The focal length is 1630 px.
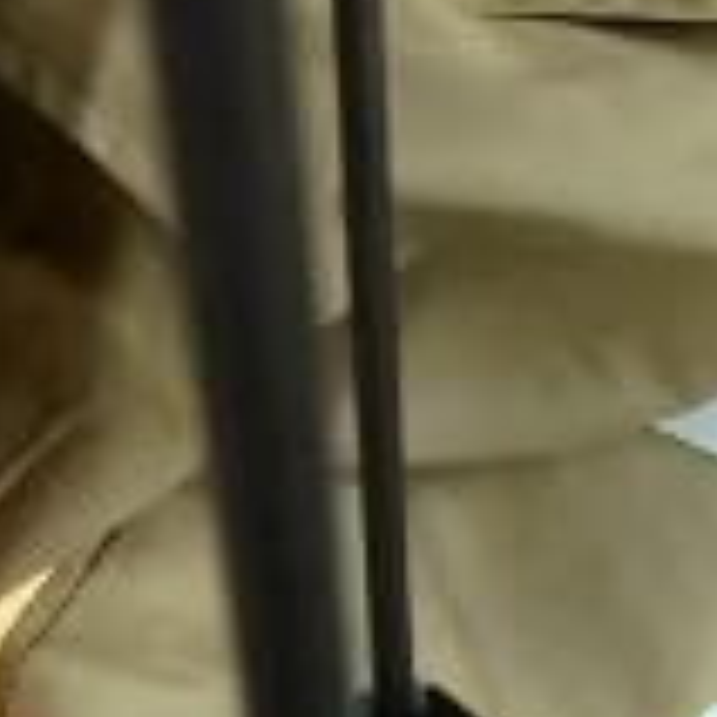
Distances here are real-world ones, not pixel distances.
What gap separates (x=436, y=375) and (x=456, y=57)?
2.20 inches

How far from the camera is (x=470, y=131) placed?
28.2 centimetres

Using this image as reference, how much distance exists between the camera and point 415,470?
1.051 ft

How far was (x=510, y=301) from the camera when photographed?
11.44 inches

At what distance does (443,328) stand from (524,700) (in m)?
0.084

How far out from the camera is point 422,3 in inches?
11.41

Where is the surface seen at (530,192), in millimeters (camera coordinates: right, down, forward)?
(29, -28, 281)

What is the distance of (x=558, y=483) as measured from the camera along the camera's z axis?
331mm

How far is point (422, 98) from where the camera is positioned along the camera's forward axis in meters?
0.283

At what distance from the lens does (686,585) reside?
1.108 ft

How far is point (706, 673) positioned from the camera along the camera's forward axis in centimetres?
34.0

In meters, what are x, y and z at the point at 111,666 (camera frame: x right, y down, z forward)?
(-0.045, 0.056, 0.291)

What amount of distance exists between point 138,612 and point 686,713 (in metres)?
0.122

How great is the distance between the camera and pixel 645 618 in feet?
1.101

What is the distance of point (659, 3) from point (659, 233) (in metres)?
0.050

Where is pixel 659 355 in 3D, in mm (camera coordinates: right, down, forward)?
(54, -1, 292)

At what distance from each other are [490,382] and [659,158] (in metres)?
0.049

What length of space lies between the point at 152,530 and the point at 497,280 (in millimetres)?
78
